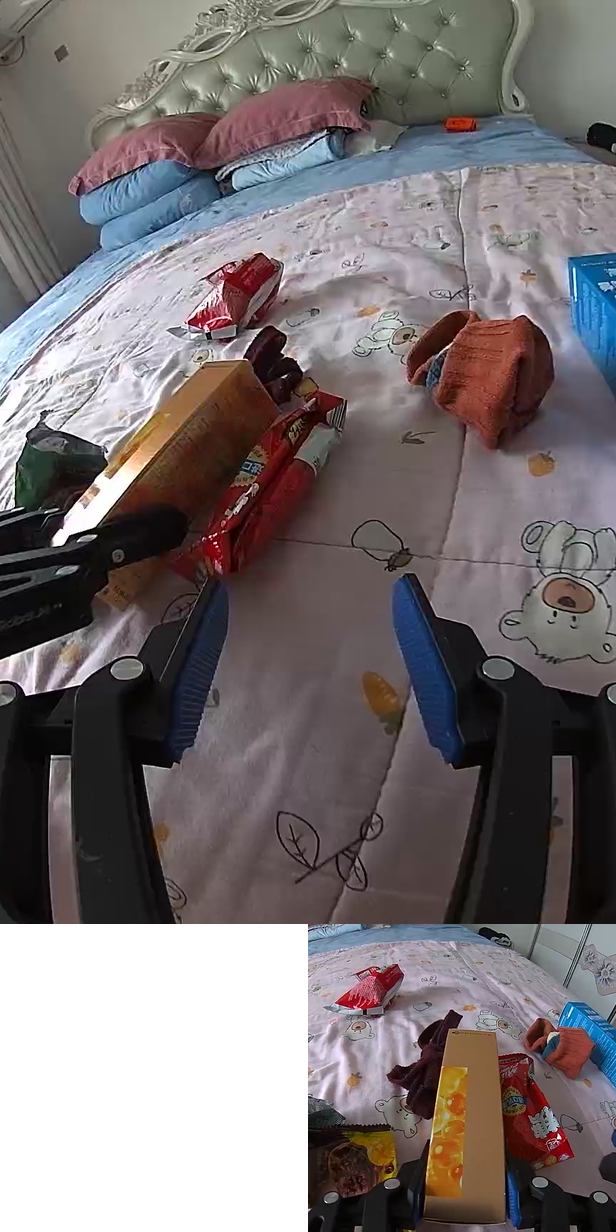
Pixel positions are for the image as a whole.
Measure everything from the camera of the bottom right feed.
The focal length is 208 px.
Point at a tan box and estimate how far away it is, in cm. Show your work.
Pixel: (468, 1118)
Edges: (432, 1124), (503, 1128)
Size in the image = sqrt((503 - 432)**2 + (1128 - 1124)**2) = 71 px
Physical size ~ 3.4 cm
Depth = focal length * physical size / size in the image = 208 * 3.4 / 71 = 10.0 cm
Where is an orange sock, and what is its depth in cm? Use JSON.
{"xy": [569, 1051], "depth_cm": 19.4}
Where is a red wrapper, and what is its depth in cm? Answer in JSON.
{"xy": [532, 1118], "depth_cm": 13.2}
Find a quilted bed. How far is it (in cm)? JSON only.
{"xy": [330, 1057], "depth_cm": 17.1}
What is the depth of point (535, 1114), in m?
0.133
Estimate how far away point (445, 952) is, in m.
0.437
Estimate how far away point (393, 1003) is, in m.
0.244
